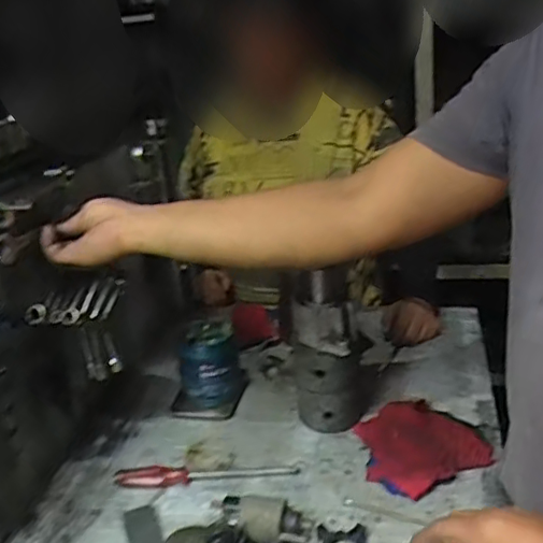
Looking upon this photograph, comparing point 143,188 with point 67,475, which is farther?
point 143,188

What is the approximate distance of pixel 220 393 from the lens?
955mm

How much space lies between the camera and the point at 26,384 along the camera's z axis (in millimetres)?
780

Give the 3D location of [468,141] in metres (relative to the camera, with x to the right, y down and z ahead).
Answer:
(0.209, -0.138, 0.653)

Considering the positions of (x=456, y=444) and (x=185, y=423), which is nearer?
(x=456, y=444)

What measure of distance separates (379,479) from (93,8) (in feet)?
5.316

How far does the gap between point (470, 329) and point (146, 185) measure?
2.094ft

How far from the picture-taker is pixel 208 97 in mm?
1861

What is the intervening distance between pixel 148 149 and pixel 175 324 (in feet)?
1.085

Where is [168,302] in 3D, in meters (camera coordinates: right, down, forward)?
(-0.194, 0.059, 1.169)

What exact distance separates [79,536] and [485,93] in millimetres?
692

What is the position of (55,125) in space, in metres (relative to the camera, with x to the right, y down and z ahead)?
(-0.721, -0.488, 2.068)

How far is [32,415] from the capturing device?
0.800m

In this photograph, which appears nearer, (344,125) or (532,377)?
(532,377)

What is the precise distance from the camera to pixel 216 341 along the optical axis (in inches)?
38.64

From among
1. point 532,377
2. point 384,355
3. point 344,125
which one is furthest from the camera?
point 344,125

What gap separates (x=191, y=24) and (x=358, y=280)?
3.057 feet

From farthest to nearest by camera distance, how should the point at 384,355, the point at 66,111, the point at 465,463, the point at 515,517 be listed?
the point at 66,111
the point at 384,355
the point at 465,463
the point at 515,517

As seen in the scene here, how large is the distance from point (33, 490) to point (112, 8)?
1488 millimetres

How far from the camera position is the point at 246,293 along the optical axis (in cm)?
128.8

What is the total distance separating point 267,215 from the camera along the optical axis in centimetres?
67.6

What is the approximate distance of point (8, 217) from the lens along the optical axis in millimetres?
692

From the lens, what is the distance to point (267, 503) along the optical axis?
702 mm
